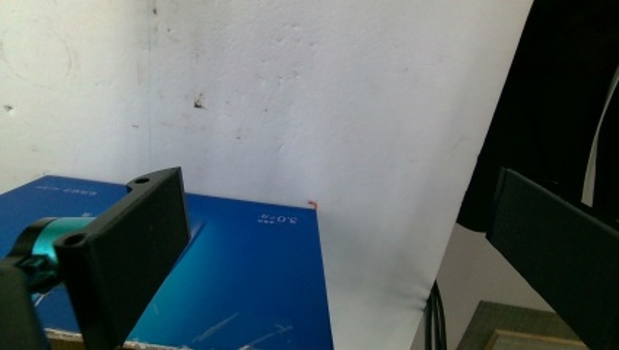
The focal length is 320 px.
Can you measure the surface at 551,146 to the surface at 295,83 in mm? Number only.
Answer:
298
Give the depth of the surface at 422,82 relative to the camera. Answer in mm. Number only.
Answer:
267
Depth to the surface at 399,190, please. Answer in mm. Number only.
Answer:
300
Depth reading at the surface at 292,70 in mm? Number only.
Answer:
258
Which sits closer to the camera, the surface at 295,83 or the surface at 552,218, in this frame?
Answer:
surface at 552,218
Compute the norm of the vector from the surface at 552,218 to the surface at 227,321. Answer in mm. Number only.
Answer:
146
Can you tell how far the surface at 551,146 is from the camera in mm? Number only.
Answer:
350
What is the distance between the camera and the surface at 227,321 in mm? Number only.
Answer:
160
